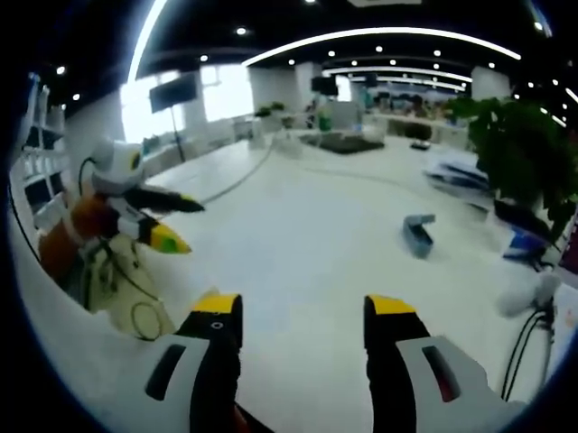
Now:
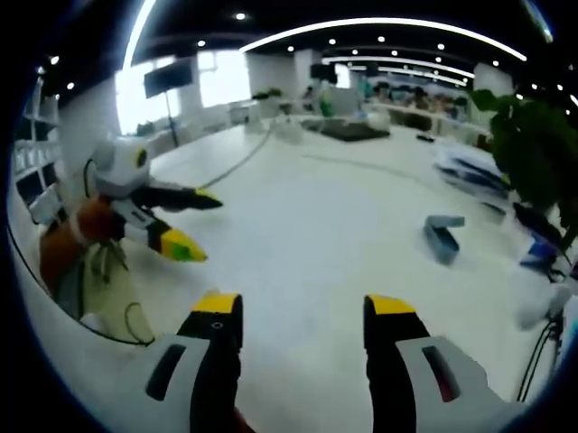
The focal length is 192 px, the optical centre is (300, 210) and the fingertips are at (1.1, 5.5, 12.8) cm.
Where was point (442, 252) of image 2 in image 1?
[419, 247]
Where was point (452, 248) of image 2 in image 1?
[426, 243]
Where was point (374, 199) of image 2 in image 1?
[362, 205]
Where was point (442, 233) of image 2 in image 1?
[419, 230]
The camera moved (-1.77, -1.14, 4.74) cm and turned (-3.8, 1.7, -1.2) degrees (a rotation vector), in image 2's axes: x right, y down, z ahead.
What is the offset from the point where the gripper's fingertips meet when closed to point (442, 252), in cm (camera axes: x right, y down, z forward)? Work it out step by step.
Match in image 1: (419, 247)
Lens distortion: too large to triangulate
Depth by eye: about 17.7 cm
Right of the camera: about 16.8 cm
Down from the camera: about 5.0 cm
From the fingertips = (right, down, depth) - fingertips = (16.8, 5.0, 17.7) - (1.1, 5.5, 12.8) = (15.7, -0.5, 4.9) cm
Between the fingers? no
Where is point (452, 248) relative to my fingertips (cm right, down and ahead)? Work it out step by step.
Match in image 1: (426, 243)
Lens distortion: too large to triangulate
Depth by eye: about 17.1 cm
Right of the camera: about 17.8 cm
Down from the camera: about 4.5 cm
From the fingertips = (right, down, depth) - fingertips = (17.8, 4.5, 17.1) - (1.1, 5.5, 12.8) = (16.7, -1.0, 4.3) cm
Between the fingers? no
